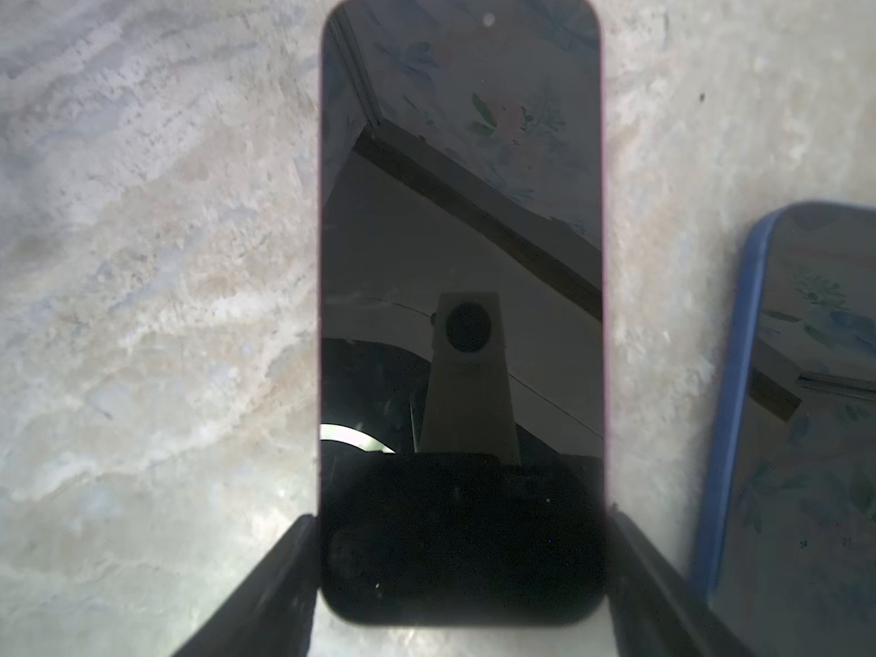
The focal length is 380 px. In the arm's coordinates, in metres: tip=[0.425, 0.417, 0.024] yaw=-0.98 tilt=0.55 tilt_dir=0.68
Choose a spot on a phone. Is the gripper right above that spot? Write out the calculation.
Phone: pixel (461, 506)
Going straight down, the gripper lands at: (456, 537)
Offset right in the image ~ 0.001 m
Offset up in the image ~ 0.008 m
Image right, in the arm's axes = (cos(yaw), sin(yaw)) = (cos(-0.98), sin(-0.98)) = (0.557, -0.830)
Image up, in the arm's axes = (-sin(yaw), cos(yaw)) = (0.830, 0.557)
Move = offset right * image right + offset up * image up = 0.001 * (0.557, -0.830) + 0.008 * (0.830, 0.557) = (0.007, 0.004) m
New position = tip + move = (0.425, 0.417) + (0.007, 0.004) = (0.432, 0.421) m
Distance to move = sqrt(0.007**2 + 0.004**2) = 0.008 m
Lined up (within 0.02 m)? 0.008 < 0.02, so yes
